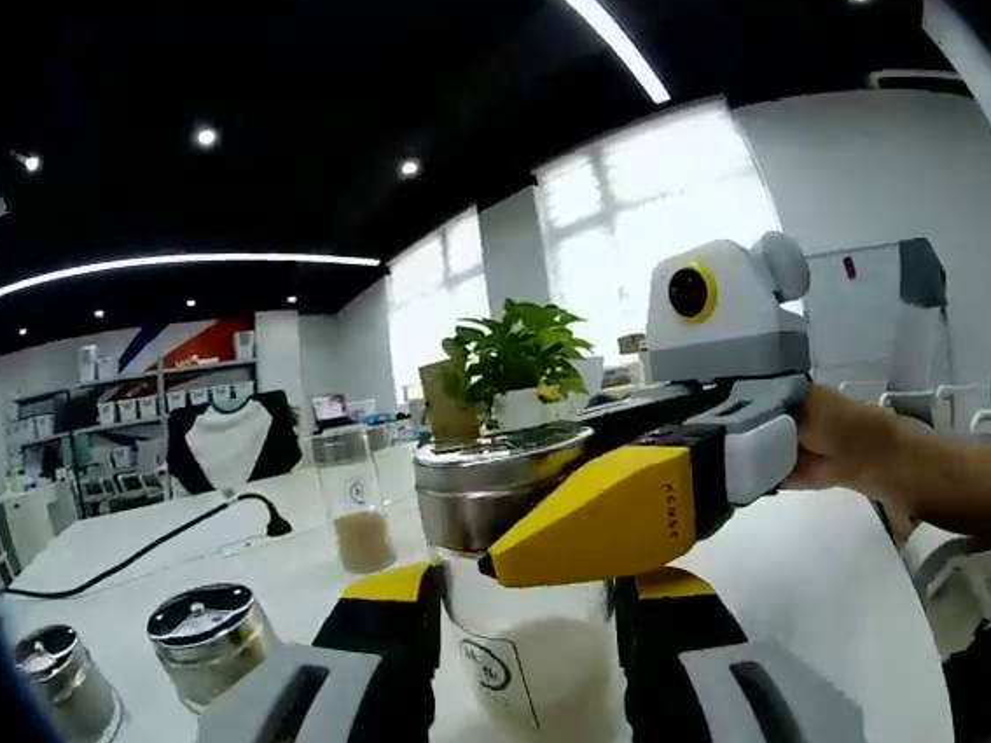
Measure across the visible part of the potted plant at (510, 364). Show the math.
Real size ≈ 37.0 cm
Opposite edges: (448, 357), (580, 373)
Size in the image = sqrt((580 - 448)^2 + (373 - 357)^2) = 133 px
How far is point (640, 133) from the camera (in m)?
2.080
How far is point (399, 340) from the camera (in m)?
4.090
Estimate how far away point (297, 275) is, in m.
4.082
